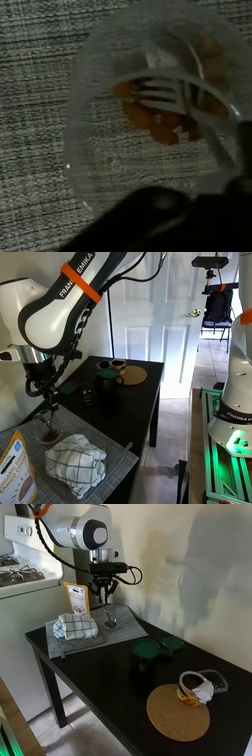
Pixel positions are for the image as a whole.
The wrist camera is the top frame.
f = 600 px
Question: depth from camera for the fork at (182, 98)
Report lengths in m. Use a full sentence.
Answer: The range from the camera to the fork at (182, 98) is 0.293 metres.

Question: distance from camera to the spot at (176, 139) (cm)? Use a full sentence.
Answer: Relative to the camera, the spot at (176, 139) sits at a depth of 32.0 centimetres.

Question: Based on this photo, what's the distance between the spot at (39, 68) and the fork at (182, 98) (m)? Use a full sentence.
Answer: Between the spot at (39, 68) and the fork at (182, 98), the distance is 0.082 metres.

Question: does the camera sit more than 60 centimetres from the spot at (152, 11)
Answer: no

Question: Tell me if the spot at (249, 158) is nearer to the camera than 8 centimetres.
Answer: no

